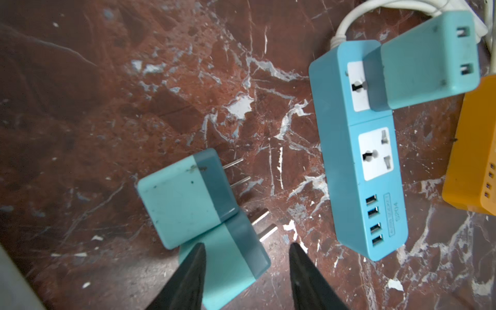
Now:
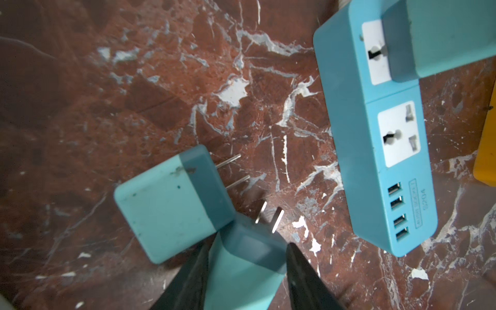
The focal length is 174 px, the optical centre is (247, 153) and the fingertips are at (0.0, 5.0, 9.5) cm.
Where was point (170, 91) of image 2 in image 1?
[188, 101]
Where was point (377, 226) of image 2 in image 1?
[356, 232]
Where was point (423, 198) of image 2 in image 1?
[395, 210]
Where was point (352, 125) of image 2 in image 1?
[337, 143]
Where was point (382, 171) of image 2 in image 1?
[361, 183]
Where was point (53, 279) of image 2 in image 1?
[66, 258]
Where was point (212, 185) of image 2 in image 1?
[220, 183]
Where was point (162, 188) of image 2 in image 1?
[178, 182]
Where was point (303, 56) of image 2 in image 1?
[300, 83]
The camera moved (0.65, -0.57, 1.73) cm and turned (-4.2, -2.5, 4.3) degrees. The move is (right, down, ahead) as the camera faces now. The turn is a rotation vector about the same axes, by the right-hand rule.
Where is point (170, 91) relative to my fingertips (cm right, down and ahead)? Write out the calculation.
Same point in image 1: (188, 101)
Lens distortion: small
Without the rotation = (188, 101) rotated by (4.2, 2.5, -4.3) degrees = (191, 92)
Parallax in x = 191 - 170 = 21 px
Pixels from centre = 191 - 247 = -56 px
Depth = (focal length * move right - pixels from centre * move ahead) / parallax = (174 * 0.65 - (-56) * 1.73) / 21 = (113.1 - (-96.88)) / 21 = 209.98 / 21 = 10.0 cm
Right of the camera ≈ -4.4 cm
Down from the camera ≈ -3.3 cm
From the fingertips = (right, down, depth) - fingertips = (-4.4, -3.3, 10.0) - (0.0, 5.0, 9.5) = (-4.4, -8.3, 0.5) cm
If I closed now, would that point be between the fingertips? no
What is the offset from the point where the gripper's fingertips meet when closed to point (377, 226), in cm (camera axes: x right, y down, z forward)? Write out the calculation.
Same point in image 1: (356, 232)
Lens distortion: small, but non-square pixels can throw off triangulation
Estimated depth ≈ 12.2 cm
Right of the camera ≈ 9.1 cm
Down from the camera ≈ 4.8 cm
From the fingertips = (right, down, depth) - fingertips = (9.1, 4.8, 12.2) - (0.0, 5.0, 9.5) = (9.1, -0.2, 2.7) cm
If I closed now, would that point be between the fingertips? no
